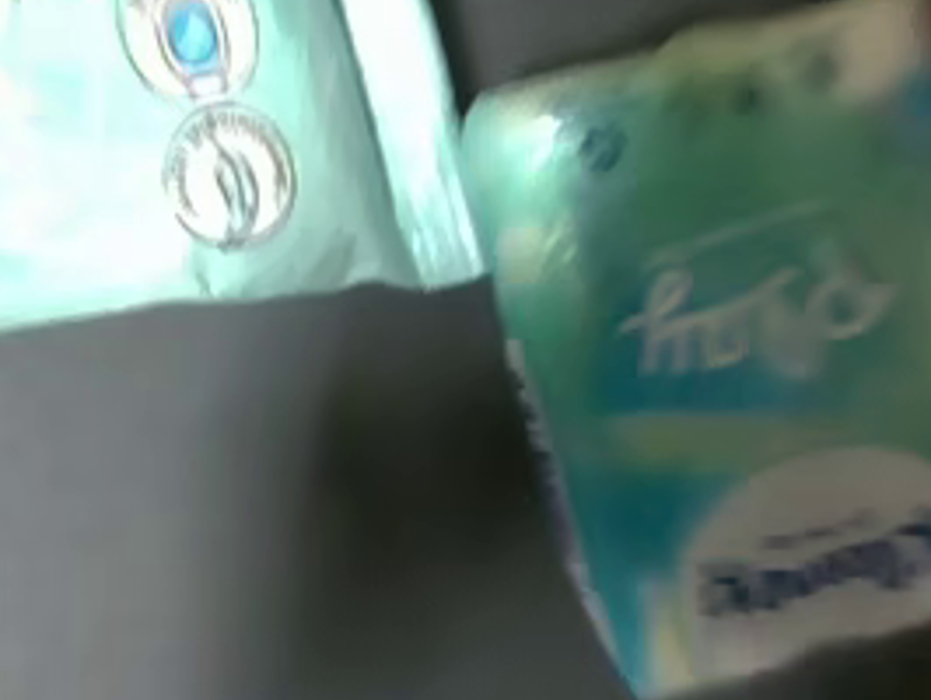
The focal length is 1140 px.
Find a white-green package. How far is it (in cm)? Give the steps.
Pixel: (712, 183)
Opposite edges: (682, 37), (831, 642)
Size in pixels = sqrt((831 - 682)**2 + (642 - 37)**2) = 623 px
Actual size ~ 7.2 cm
Distance from the camera = focal length * actual size / size in pixels = 1140 * 7.2 / 623 = 13.2 cm
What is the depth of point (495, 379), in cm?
15.0
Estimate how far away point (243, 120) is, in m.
0.120
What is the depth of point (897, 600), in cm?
13.6
